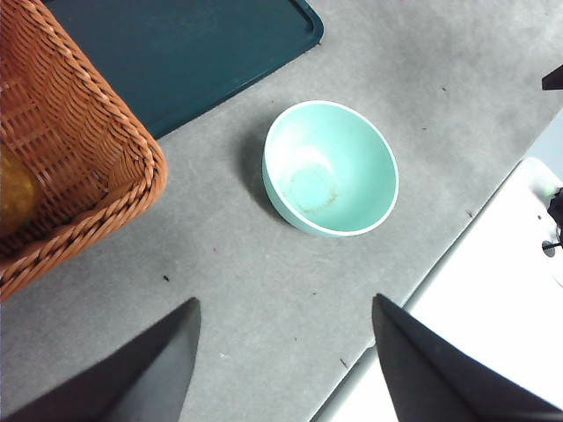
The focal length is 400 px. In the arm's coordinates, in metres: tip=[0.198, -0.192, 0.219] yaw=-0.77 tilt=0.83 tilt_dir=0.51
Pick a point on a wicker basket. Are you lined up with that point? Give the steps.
Wicker basket: pixel (98, 164)
Where the gripper would land if lowered vertically: (210, 360)
Offset right in the image ≈ -0.095 m
Offset up in the image ≈ 0.132 m
Image right, in the arm's axes = (cos(yaw), sin(yaw)) = (cos(-0.77), sin(-0.77)) = (0.718, -0.696)
Image up, in the arm's axes = (-sin(yaw), cos(yaw)) = (0.696, 0.718)
Move = offset right * image right + offset up * image up = -0.095 * (0.718, -0.696) + 0.132 * (0.696, 0.718) = (0.024, 0.161) m
Goal = tip + move = (0.198, -0.192) + (0.024, 0.161) = (0.222, -0.031) m
Distance to move = sqrt(0.024^2 + 0.161^2) = 0.163 m
Lined up (within 0.02 m)? 0.163 >= 0.02, so no
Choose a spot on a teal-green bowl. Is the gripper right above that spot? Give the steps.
Teal-green bowl: pixel (331, 175)
Where the gripper would land if lowered vertically: (210, 360)
Offset right in the image ≈ 0.104 m
Offset up in the image ≈ 0.170 m
Image right, in the arm's axes = (cos(yaw), sin(yaw)) = (cos(-0.77), sin(-0.77)) = (0.718, -0.696)
Image up, in the arm's axes = (-sin(yaw), cos(yaw)) = (0.696, 0.718)
Move = offset right * image right + offset up * image up = 0.104 * (0.718, -0.696) + 0.170 * (0.696, 0.718) = (0.193, 0.050) m
Goal = tip + move = (0.198, -0.192) + (0.193, 0.050) = (0.391, -0.142) m
Distance to move = sqrt(0.193^2 + 0.050^2) = 0.199 m
Lined up (within 0.02 m)? 0.199 >= 0.02, so no
